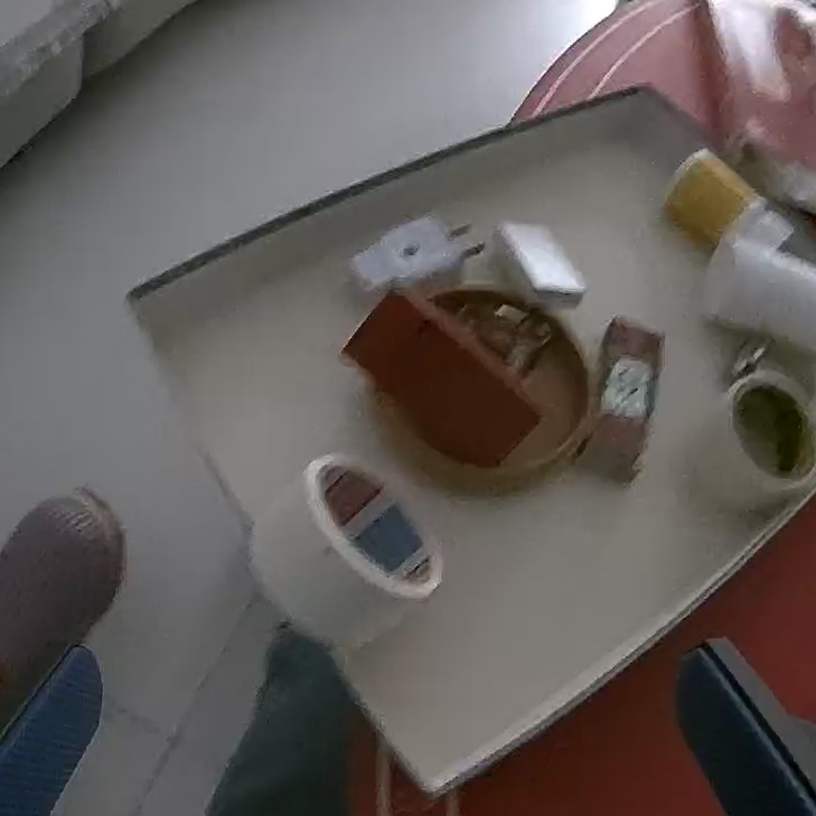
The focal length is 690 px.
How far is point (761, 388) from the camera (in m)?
0.245
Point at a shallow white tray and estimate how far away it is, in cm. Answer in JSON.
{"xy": [574, 573], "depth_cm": 24.0}
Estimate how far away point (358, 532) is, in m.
0.230
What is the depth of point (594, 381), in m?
0.266
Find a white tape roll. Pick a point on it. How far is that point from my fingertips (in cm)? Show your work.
Where the fingertips would meet: pixel (385, 630), depth ≈ 13.1 cm
White tape roll: pixel (338, 553), depth ≈ 18.2 cm
Forward = object depth - fingertip depth = 18.2 - 13.1 = 5.1 cm
Right of the fingertips ≈ -1.3 cm
Down from the fingertips ≈ -0.8 cm
Straight-line distance = √(forward² + right² + down²) = √(5.1² + (-1.3)² + (-0.8)²) = 5.3 cm
